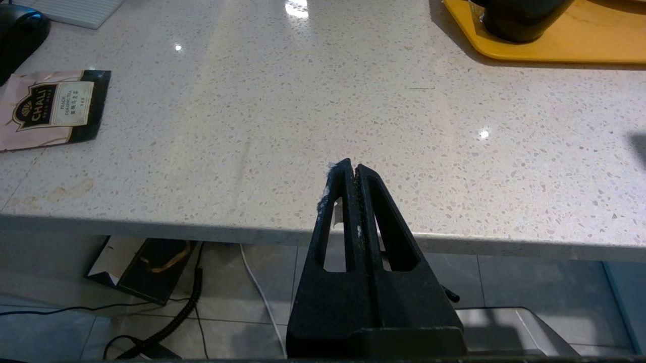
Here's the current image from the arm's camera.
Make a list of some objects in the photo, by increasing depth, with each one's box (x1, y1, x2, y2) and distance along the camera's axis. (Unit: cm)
pink tea packet: [0, 70, 111, 152]; 30.5 cm
yellow tray: [444, 0, 646, 64]; 35.7 cm
black coiled cable: [117, 242, 204, 359]; 104.1 cm

